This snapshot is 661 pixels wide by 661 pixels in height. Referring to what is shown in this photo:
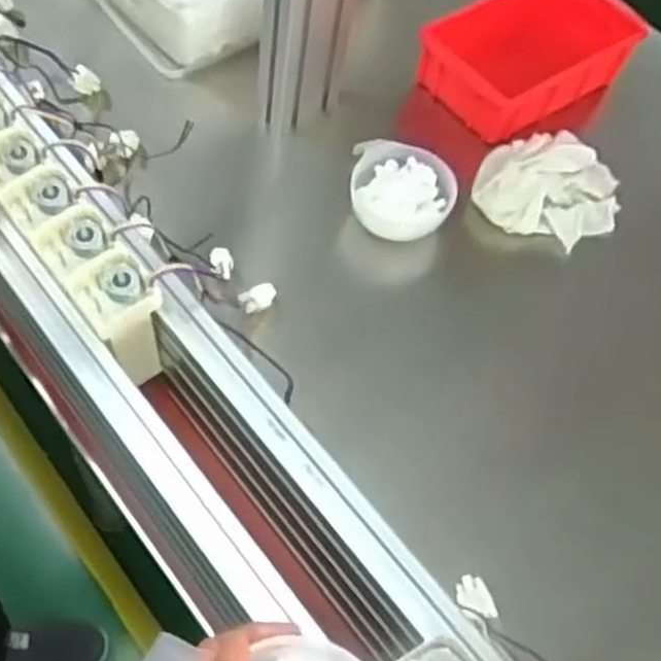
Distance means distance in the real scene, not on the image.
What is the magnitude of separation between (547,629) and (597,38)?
2.653 feet

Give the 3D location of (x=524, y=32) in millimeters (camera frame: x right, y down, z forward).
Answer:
(188, -298, 881)

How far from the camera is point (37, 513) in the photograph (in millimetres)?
1358

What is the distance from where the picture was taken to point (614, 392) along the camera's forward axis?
167.5 centimetres

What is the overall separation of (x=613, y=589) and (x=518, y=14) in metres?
0.757

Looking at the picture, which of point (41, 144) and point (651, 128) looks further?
point (651, 128)

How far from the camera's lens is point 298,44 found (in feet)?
2.607

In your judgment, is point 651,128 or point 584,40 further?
point 651,128

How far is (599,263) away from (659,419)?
2.748 ft

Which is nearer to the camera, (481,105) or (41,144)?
(41,144)

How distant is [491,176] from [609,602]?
665mm

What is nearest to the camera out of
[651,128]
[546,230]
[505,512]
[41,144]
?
[41,144]

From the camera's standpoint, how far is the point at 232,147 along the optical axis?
933 mm

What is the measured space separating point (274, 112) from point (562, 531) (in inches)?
29.18

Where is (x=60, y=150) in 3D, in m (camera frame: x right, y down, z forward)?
(-0.221, -0.146, 0.641)

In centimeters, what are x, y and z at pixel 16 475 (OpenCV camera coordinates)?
(-56.5, 26.1, 138.1)

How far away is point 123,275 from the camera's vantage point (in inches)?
22.37

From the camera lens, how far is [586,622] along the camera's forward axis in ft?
3.897

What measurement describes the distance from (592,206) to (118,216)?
474mm

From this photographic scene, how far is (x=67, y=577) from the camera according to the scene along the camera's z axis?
4.301 ft

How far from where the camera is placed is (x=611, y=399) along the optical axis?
65.91 inches

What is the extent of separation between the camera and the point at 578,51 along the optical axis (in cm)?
87.9

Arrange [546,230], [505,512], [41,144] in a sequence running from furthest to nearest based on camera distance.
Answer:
1. [505,512]
2. [546,230]
3. [41,144]
